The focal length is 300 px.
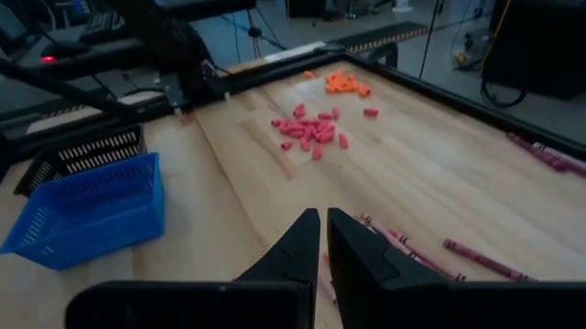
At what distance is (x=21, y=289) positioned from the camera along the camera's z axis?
0.321 m

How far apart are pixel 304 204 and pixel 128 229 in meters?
0.202

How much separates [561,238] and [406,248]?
15.2 cm

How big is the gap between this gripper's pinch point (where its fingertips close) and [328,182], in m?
0.289

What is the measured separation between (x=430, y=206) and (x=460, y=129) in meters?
0.181

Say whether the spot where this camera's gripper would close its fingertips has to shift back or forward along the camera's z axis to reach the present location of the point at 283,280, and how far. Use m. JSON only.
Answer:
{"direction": "back", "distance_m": 0.052}

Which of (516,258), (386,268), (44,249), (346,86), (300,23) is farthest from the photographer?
(300,23)

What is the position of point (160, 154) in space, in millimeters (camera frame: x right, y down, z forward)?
(-228, -19, 502)

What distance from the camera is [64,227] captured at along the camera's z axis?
1.248 feet

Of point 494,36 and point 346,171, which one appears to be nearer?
point 346,171

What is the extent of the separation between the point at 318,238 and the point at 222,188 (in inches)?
13.81

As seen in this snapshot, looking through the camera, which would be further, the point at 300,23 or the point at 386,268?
the point at 300,23

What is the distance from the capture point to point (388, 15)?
156.01 inches

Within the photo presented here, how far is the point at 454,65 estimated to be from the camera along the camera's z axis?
8.468 feet

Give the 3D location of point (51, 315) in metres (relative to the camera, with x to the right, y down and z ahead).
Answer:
(-0.241, 0.148, 0.292)

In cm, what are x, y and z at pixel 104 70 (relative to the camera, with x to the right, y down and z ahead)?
(-56.9, -28.5, 87.9)

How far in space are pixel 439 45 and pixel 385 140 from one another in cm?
310.8

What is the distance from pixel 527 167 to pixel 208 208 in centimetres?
41.1

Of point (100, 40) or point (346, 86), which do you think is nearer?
point (346, 86)

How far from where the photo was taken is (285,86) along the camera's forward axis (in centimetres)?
66.1

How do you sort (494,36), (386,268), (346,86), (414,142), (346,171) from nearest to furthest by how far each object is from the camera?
1. (386,268)
2. (346,171)
3. (414,142)
4. (346,86)
5. (494,36)

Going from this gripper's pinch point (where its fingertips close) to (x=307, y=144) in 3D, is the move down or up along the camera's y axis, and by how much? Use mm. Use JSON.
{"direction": "up", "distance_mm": 52}

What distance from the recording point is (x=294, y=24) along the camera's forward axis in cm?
416.5

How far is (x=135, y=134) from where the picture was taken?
1.587 feet

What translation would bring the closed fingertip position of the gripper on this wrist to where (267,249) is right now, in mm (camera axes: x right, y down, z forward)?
(-41, 72, 215)

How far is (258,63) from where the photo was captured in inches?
30.36

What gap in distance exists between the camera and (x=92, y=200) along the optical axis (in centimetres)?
39.8
